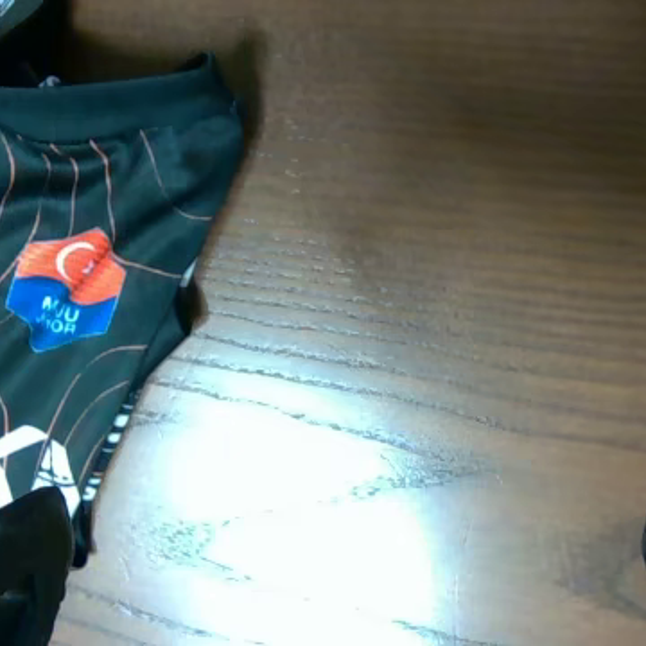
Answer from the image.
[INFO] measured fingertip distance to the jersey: 14 centimetres
